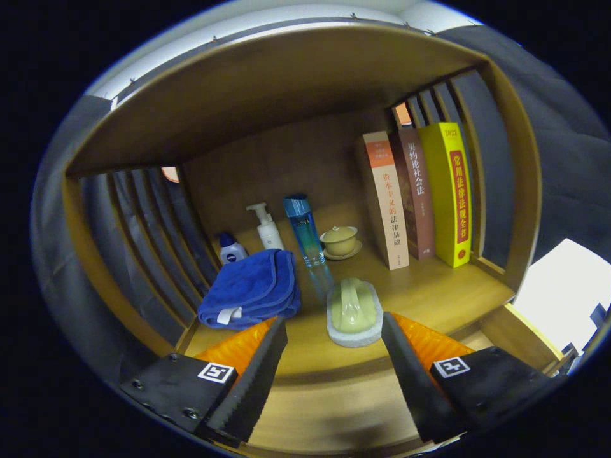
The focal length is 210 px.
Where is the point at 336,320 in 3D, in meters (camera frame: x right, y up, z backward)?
(0.038, -0.137, -0.246)

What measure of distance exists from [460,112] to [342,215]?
37.8 centimetres

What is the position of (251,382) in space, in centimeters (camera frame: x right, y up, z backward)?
(-2.6, -7.4, -6.3)

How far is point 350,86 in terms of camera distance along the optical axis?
0.261m

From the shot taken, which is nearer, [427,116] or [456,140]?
[456,140]

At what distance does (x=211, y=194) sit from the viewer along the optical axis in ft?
1.597

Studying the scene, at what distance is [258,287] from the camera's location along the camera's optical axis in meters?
0.325

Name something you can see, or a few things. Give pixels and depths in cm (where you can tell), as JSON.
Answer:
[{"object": "blue water bottle", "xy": [303, 229]}, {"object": "saucer", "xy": [353, 252], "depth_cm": 46.3}, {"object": "lotion bottle", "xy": [230, 247], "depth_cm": 48.5}, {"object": "pump bottle", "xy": [266, 227], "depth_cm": 47.5}, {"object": "desk", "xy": [426, 289], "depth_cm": 28.0}]

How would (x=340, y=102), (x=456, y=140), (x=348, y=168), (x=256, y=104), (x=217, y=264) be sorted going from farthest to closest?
(x=217, y=264)
(x=348, y=168)
(x=340, y=102)
(x=256, y=104)
(x=456, y=140)

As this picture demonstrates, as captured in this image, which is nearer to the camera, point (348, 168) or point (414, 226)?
point (414, 226)

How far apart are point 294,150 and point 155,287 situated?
43.7 cm

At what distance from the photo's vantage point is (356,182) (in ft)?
1.575

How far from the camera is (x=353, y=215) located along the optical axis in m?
0.506

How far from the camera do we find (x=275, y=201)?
1.623 ft

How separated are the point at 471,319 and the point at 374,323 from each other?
138 mm

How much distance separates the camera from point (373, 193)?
353 millimetres

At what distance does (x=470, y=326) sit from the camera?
0.176 meters

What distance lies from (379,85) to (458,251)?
36.3cm
